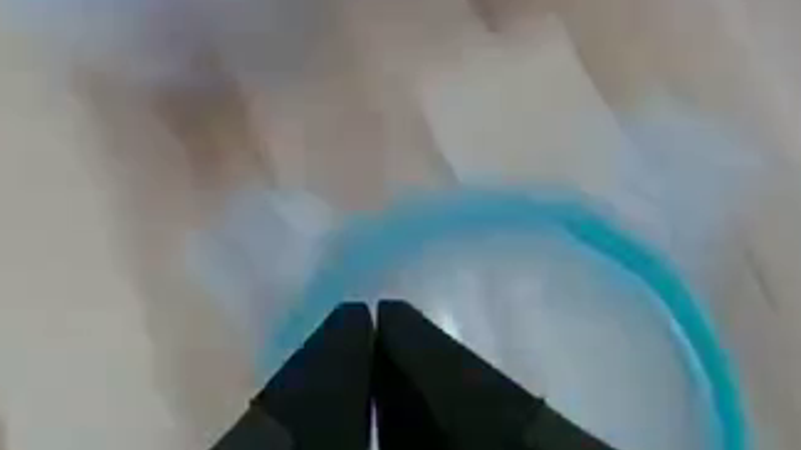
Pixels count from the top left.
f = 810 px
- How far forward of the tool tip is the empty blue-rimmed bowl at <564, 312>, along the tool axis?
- about 8.0 cm
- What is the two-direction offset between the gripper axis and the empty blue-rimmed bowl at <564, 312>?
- right by 5.4 cm and down by 4.0 cm
